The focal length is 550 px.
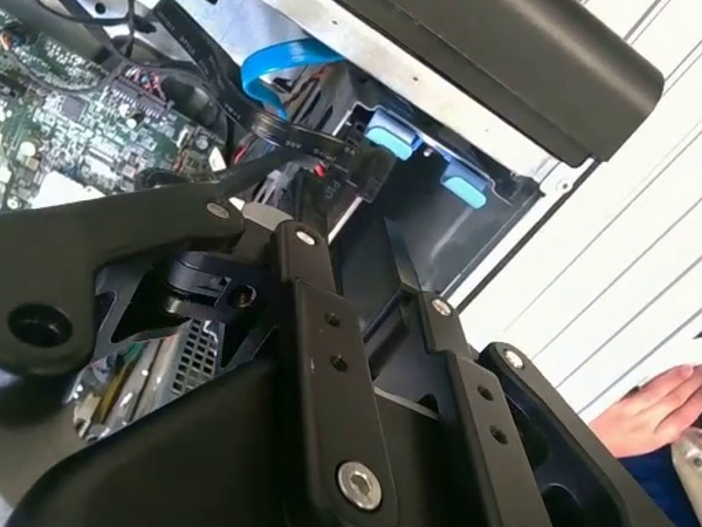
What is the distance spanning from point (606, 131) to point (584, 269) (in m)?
0.255

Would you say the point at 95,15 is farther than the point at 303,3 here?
Yes

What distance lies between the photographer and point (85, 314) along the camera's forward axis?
0.236 ft

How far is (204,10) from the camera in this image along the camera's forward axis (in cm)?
20.6

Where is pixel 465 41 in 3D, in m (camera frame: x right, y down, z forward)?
(0.032, -0.062, 0.150)

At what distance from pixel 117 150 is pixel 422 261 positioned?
0.198 metres

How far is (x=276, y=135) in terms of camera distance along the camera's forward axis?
142 mm

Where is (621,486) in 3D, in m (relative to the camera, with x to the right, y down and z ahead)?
(0.046, 0.038, 0.095)

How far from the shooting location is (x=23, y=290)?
70 mm

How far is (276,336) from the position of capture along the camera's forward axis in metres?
0.096

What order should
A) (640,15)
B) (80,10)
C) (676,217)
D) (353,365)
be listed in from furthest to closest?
(676,217) → (640,15) → (80,10) → (353,365)

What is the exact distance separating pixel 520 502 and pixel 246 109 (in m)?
0.109

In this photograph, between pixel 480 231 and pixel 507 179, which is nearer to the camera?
pixel 507 179

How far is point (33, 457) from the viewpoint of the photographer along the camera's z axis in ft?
0.208

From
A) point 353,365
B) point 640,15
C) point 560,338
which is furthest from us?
point 560,338

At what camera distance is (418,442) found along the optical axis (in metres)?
0.090

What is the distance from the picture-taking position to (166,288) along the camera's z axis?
0.107m

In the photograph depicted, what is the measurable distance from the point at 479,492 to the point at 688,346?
1.847 ft

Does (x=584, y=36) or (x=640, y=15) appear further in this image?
(x=640, y=15)

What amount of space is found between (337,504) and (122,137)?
0.298 metres

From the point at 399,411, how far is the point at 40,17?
0.997 feet

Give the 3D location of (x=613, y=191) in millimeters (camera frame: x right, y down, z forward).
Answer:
(175, -48, 368)

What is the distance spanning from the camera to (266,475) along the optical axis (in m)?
0.071
